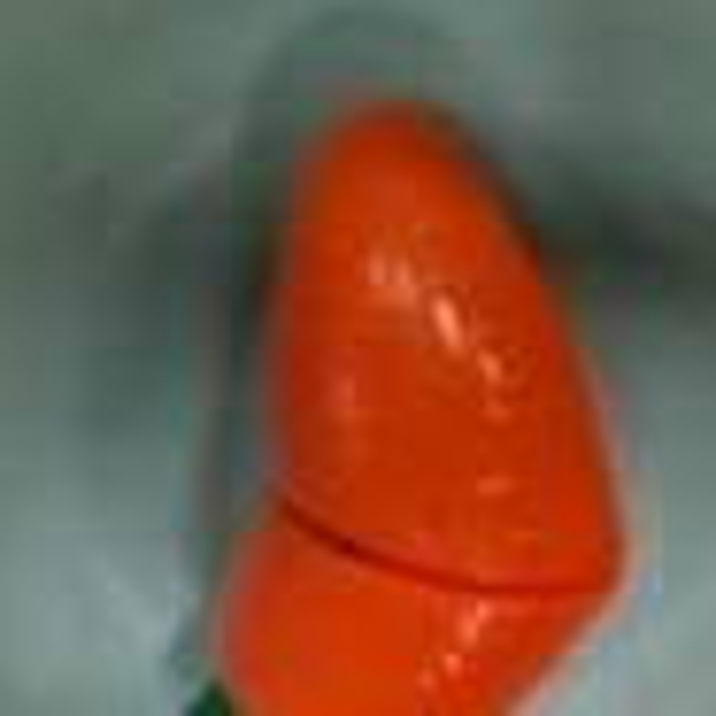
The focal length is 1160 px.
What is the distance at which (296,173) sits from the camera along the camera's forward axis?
0.416ft

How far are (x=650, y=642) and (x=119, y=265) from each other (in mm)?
78

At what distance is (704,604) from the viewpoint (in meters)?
0.140

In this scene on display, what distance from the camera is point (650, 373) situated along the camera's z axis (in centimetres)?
13.5

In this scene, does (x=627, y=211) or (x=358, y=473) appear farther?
(x=627, y=211)

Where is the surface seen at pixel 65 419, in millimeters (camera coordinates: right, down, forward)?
(-33, 7, 133)

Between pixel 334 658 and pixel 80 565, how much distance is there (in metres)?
0.041

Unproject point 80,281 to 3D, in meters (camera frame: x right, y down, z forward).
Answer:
(-0.030, -0.008, 0.128)

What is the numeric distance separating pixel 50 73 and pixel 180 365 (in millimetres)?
34

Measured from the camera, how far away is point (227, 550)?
0.142 m

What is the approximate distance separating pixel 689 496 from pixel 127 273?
0.071 m

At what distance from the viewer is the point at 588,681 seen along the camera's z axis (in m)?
0.145

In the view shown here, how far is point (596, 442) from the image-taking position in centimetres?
11.2

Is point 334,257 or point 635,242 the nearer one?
point 334,257

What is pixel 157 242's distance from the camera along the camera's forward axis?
12.9 centimetres

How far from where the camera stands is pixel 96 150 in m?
0.123

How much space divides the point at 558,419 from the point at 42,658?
69 millimetres

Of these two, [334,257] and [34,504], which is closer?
[334,257]

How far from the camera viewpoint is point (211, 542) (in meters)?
0.141

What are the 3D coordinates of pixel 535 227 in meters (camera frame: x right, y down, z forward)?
(0.020, -0.015, 0.129)
